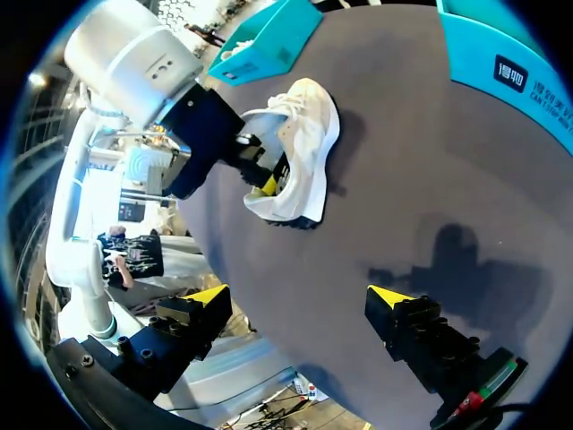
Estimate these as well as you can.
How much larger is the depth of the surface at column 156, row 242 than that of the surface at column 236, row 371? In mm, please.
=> My estimate is 774 millimetres.
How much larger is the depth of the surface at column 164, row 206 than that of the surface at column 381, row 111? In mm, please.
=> My estimate is 2302 millimetres.
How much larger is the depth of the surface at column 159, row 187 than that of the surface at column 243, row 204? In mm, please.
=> My estimate is 1662 millimetres.
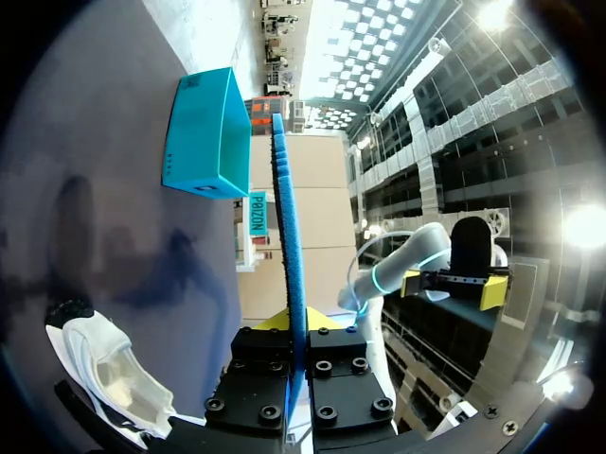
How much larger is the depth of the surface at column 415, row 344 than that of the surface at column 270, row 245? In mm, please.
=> My estimate is 2121 millimetres.
